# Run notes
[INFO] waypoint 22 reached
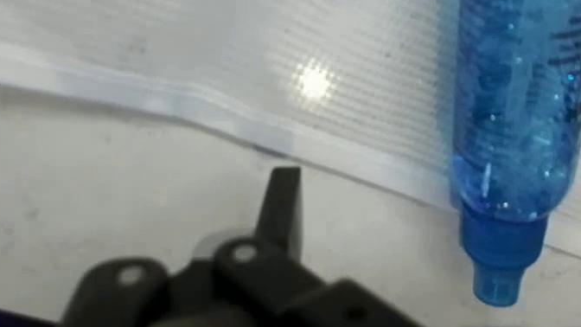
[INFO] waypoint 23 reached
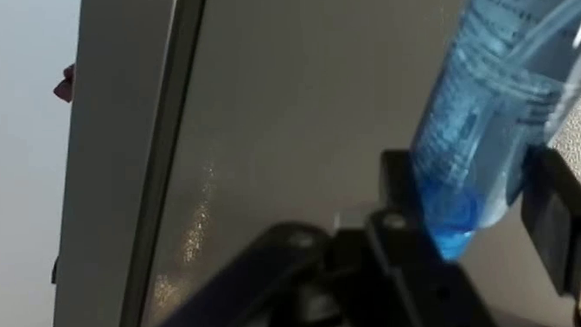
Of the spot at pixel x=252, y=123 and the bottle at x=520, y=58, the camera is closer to the bottle at x=520, y=58.
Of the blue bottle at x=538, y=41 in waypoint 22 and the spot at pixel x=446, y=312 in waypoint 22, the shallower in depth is the blue bottle at x=538, y=41 in waypoint 22.
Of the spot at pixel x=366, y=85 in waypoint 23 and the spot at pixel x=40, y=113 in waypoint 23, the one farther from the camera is the spot at pixel x=40, y=113 in waypoint 23.
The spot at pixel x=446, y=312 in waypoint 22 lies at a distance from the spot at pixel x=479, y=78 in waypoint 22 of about 4 inches.
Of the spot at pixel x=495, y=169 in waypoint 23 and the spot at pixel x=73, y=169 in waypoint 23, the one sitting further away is the spot at pixel x=73, y=169 in waypoint 23.
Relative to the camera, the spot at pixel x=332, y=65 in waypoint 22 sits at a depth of 6 inches.
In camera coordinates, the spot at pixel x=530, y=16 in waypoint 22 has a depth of 5 inches.
